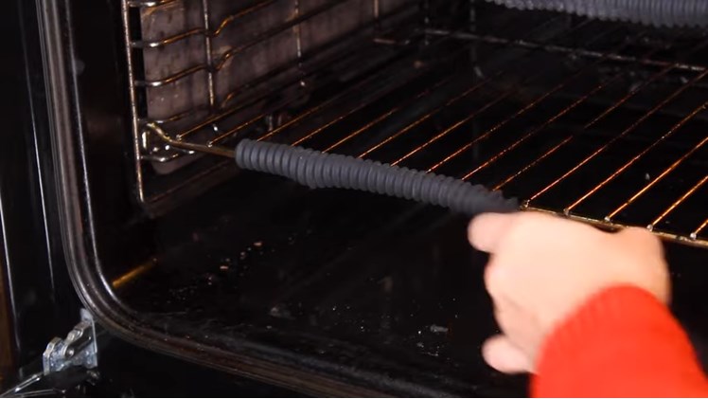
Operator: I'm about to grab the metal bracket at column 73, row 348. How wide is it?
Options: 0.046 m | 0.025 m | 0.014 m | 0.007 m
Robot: 0.025 m
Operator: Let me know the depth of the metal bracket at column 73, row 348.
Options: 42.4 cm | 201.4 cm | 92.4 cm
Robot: 92.4 cm
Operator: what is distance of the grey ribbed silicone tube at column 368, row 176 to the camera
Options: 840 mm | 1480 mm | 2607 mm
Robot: 840 mm
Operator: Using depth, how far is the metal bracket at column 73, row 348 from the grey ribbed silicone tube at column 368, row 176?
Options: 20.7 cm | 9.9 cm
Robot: 20.7 cm
